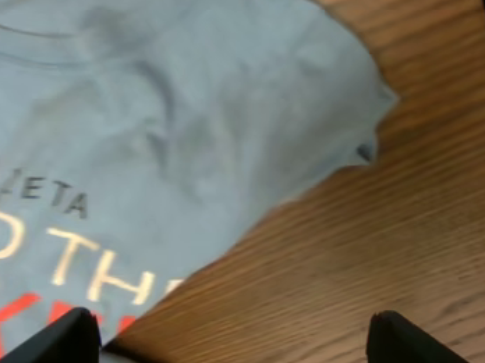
[request] Lining up with the T-shirt near (x=94, y=88) — what's the left/right and up/down move for the gripper? Report lengths in inches. A rough figure will do. Answer in a sentence.
[reply] The move is 3 inches to the left and 0 inches up.
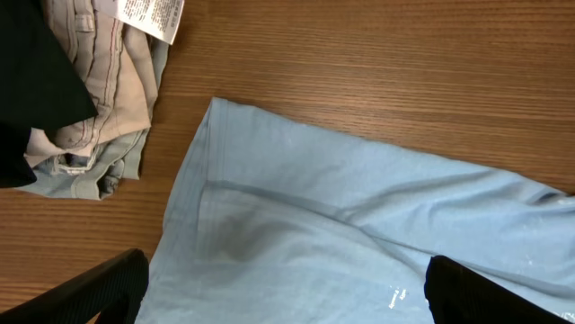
[request] Lining up with the white label near (x=153, y=14) — what's the left/right and up/down move for the gripper? Report lengths in inches. A rough figure will do. Answer in a sentence.
[reply] The move is 4 inches to the left and 3 inches up.
